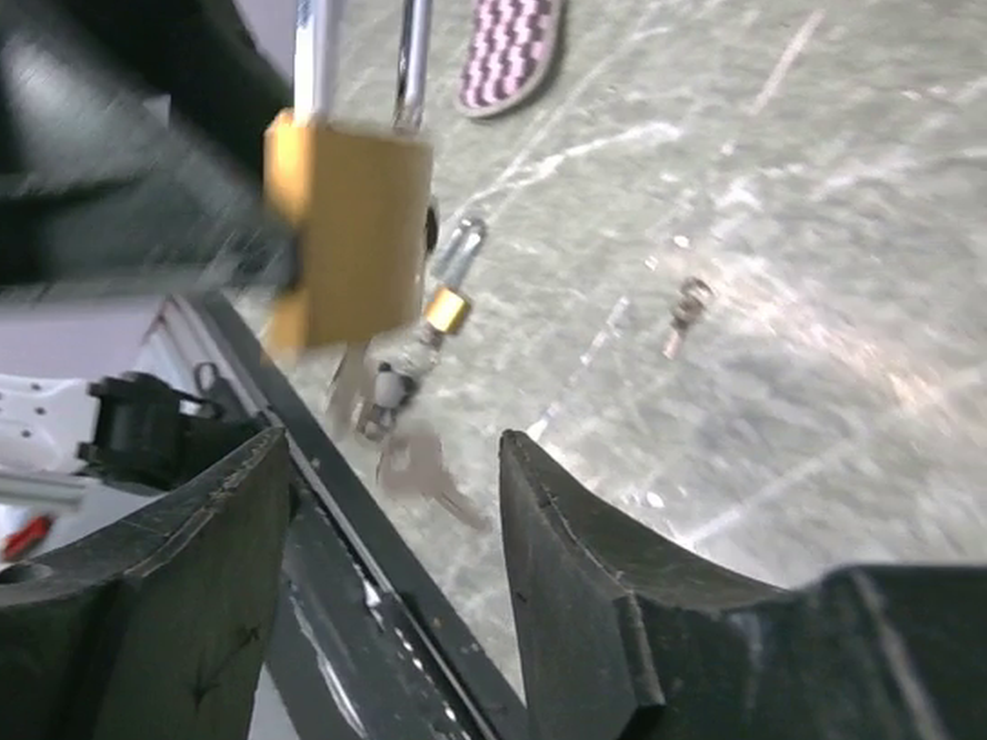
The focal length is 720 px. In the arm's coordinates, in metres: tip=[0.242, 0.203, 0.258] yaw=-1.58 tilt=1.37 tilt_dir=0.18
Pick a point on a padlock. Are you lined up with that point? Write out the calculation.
Padlock: pixel (351, 186)
Spot straight below the gripper: (807, 564)
Offset right in the picture ≈ 0.014 m (measured parallel to the ground, though from here the point appears left of the landing spot)
Offset up in the picture ≈ 0.045 m
Picture right, in the arm's axes = (cos(yaw), sin(yaw)) = (cos(-1.58), sin(-1.58)) = (-0.009, -1.000)
Picture up, in the arm's axes = (-sin(yaw), cos(yaw)) = (1.000, -0.009)
Move = offset right × picture right + offset up × picture up = 0.014 × (-0.009, -1.000) + 0.045 × (1.000, -0.009) = (0.045, -0.014) m
New position = tip + move = (0.242, 0.203) + (0.045, -0.014) = (0.287, 0.189) m
Length of the move = √(0.045² + (-0.014)²) = 0.047 m
Lined up (within 0.02 m)? 0.047 ≥ 0.02, so no
